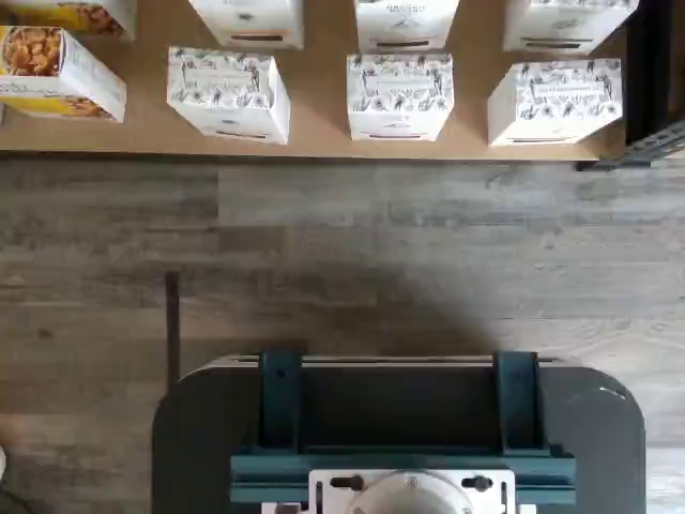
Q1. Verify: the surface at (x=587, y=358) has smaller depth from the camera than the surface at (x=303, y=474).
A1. No

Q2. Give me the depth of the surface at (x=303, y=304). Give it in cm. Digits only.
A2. 100.5

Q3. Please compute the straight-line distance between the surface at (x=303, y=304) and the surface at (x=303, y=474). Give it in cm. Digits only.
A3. 48.1

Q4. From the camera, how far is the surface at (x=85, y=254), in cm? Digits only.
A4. 101.6

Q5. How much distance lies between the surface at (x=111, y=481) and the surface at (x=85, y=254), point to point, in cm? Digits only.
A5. 35.6

